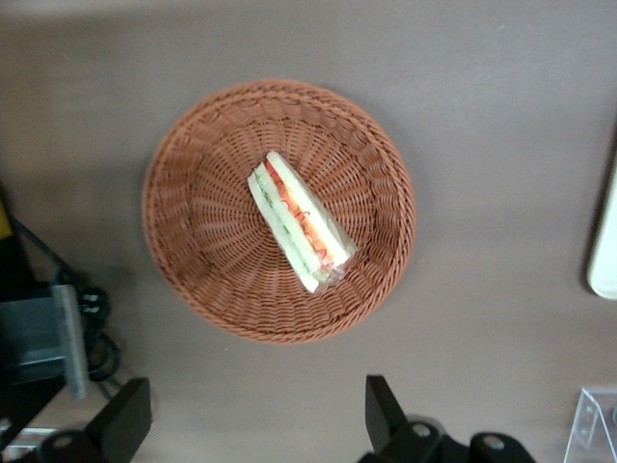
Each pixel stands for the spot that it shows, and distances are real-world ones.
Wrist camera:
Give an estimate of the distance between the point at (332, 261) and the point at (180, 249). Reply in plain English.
roughly 7.9 inches

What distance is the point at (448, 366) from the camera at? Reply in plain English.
I'd say 20.3 inches.

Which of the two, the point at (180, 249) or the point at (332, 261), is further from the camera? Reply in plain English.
My answer is the point at (180, 249).

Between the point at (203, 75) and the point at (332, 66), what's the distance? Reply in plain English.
~5.5 inches

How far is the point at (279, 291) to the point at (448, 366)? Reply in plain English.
That's roughly 10.2 inches.

